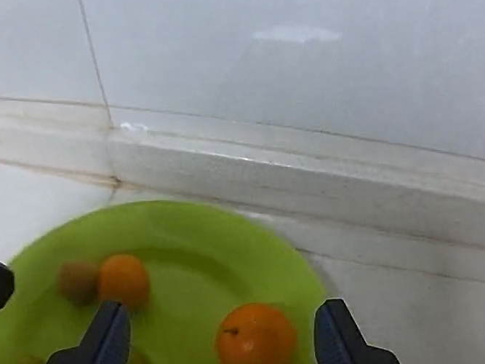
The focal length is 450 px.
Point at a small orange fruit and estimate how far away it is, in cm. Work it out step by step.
Location: (257, 337)
Edge pixels: (215, 341), (296, 341)
Span in the image = 296 − 215 = 81 px
True span ≈ 3.9 cm
Distance from the camera = focal length × true span / span in the image = 450 × 3.9 / 81 = 21.7 cm
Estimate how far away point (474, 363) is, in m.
0.215
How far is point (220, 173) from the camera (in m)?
0.308
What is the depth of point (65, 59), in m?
0.298
